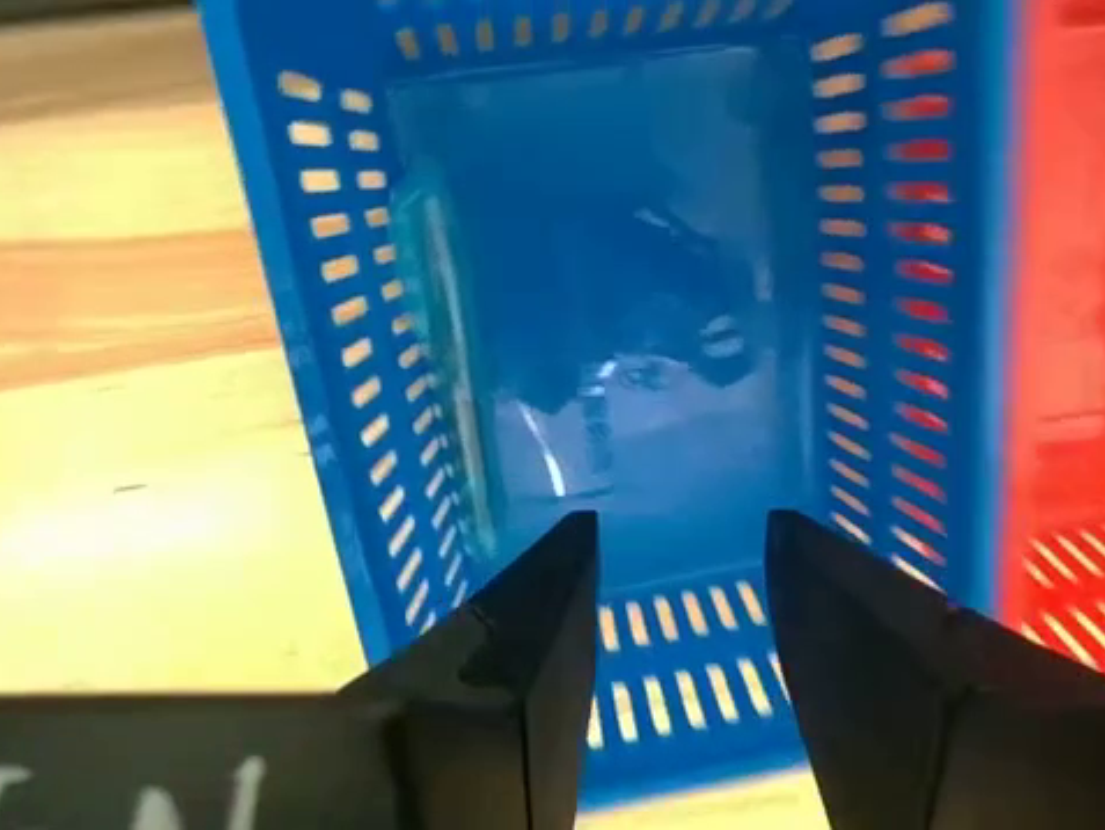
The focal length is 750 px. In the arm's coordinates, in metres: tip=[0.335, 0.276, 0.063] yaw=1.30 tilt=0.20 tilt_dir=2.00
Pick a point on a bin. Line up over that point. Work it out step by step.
Bin: pixel (615, 346)
Going straight down, the gripper lands at: (619, 435)
Gap right in the image ≈ -0.001 m
Gap up in the image ≈ 0.021 m
Image right, in the arm's axes = (cos(yaw), sin(yaw)) = (cos(1.30), sin(1.30)) = (0.267, 0.964)
Image up, in the arm's axes = (-sin(yaw), cos(yaw)) = (-0.964, 0.267)
Move = gap right × image right + gap up × image up = -0.001 × (0.267, 0.964) + 0.021 × (-0.964, 0.267) = (-0.021, 0.005) m
New position = tip + move = (0.335, 0.276) + (-0.021, 0.005) = (0.314, 0.281) m
Length of the move = √((-0.021)² + 0.005²) = 0.022 m
Lined up already (within 0.02 m)? 0.022 ≥ 0.02, so no
